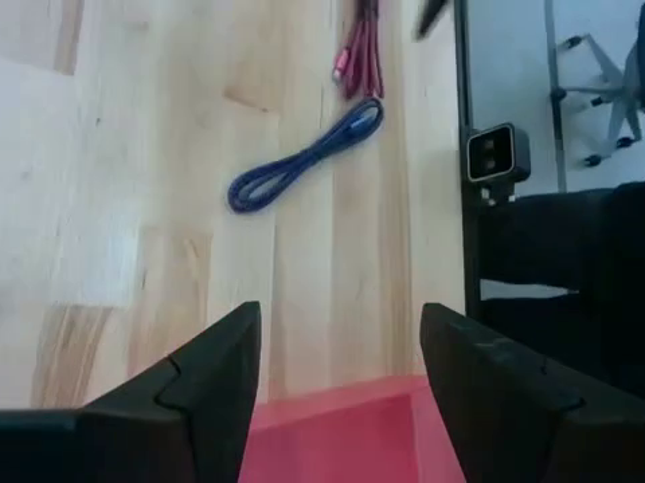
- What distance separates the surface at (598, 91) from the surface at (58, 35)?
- roughly 98.7 inches
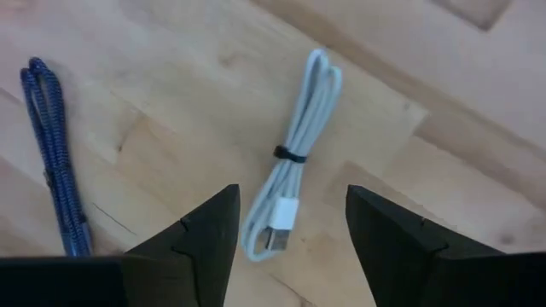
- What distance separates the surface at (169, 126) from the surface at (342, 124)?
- roughly 4.1 inches
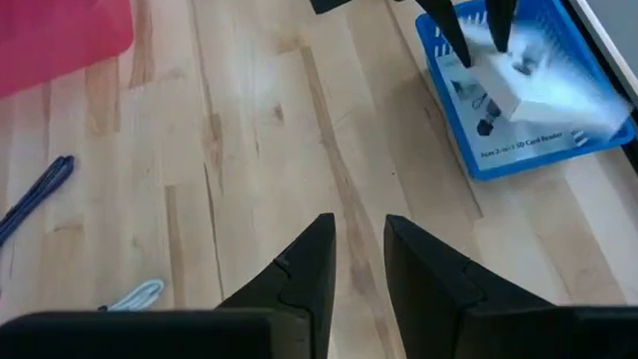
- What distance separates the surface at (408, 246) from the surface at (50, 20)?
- roughly 22.8 inches
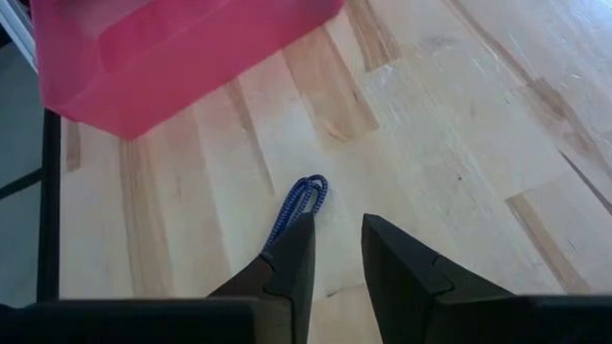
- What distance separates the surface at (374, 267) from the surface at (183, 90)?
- roughly 9.4 inches
